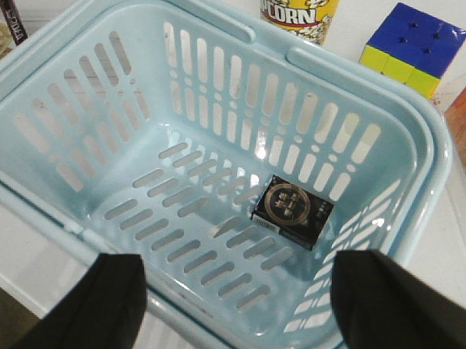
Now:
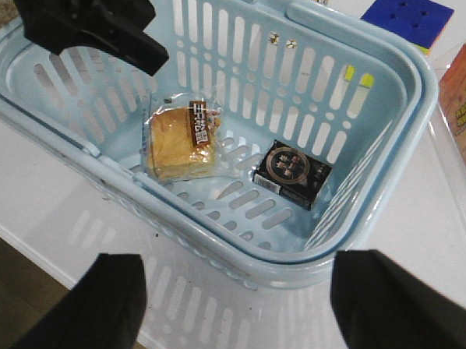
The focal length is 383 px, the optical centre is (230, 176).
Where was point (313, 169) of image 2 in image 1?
[315, 207]
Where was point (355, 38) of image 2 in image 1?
[361, 88]
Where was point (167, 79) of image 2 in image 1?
[161, 108]
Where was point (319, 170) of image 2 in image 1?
[320, 209]
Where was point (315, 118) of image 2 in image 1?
[317, 157]
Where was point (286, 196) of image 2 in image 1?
[286, 237]
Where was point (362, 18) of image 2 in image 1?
[369, 44]
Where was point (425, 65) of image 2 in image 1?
[437, 124]
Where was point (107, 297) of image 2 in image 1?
on the gripper
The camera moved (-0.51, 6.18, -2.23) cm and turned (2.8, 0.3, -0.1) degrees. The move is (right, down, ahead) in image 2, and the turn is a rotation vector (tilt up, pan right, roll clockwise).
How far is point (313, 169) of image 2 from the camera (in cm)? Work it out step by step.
In image 1: (315, 207)
Lens distortion: small
With the camera's turn undone = (315, 207) rotated by (-2.8, -0.3, 0.1) degrees = (313, 226)
Shift in y = 226 − 169 = 57 px
Pixels from centre = 226 − 176 = 50 px
Depth = (focal length × move down − pixels from centre × move ahead) / shift = (383 × 6.18 − 50 × (-2.23)) / 57 = (2366.94 − (-111.5)) / 57 = 2478.44 / 57 = 43.5 cm
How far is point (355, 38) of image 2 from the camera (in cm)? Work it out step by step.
In image 1: (361, 88)
Lens distortion: small
With the camera's turn undone = (361, 88) rotated by (-2.8, -0.3, 0.1) degrees = (358, 108)
Shift in y = 108 − 38 = 70 px
Pixels from centre = 108 − 176 = -68 px
Depth = (focal length × move down − pixels from centre × move ahead) / shift = (383 × 6.18 − (-68) × (-2.23)) / 70 = (2366.94 − 151.64) / 70 = 2215.3 / 70 = 31.6 cm
